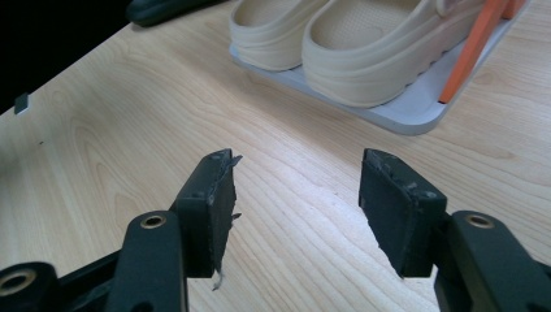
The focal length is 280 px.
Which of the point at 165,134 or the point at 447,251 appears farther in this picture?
the point at 165,134

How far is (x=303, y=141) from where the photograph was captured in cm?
24.2

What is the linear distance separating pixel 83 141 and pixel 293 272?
0.971ft

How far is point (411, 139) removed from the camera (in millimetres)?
214

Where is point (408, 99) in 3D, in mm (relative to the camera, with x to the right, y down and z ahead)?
(105, -44, 220)

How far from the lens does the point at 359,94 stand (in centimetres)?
21.0

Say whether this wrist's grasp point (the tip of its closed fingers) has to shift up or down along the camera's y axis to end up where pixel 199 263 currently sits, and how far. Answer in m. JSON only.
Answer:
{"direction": "down", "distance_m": 0.022}

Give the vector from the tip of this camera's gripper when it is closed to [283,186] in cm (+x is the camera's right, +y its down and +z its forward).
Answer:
(-0.2, 1.8, 11.0)

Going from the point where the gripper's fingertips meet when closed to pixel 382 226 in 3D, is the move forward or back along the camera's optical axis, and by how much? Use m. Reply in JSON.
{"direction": "back", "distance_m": 0.026}

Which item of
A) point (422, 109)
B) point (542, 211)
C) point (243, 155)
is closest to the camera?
point (542, 211)

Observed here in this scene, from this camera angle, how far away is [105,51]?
1.483 feet

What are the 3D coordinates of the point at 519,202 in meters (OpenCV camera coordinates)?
(0.148, 0.028, 0.170)

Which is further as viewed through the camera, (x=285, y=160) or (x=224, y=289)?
(x=285, y=160)

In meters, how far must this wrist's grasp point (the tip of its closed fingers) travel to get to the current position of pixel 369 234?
0.10

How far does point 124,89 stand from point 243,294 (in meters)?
0.31

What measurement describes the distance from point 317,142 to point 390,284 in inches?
4.60

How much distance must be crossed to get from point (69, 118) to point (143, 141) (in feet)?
0.49

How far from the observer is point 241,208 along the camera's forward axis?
0.731 feet

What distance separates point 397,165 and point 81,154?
34.9 centimetres

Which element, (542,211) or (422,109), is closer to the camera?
(542,211)

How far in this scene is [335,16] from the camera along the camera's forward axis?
23.2cm

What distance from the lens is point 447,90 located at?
0.20 metres

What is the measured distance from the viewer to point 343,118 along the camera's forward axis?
24.3cm

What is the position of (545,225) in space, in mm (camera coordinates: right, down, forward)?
(154, 40, 160)

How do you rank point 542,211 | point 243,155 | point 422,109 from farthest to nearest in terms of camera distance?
point 243,155
point 422,109
point 542,211

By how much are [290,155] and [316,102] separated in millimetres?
61

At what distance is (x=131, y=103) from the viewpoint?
0.35 meters
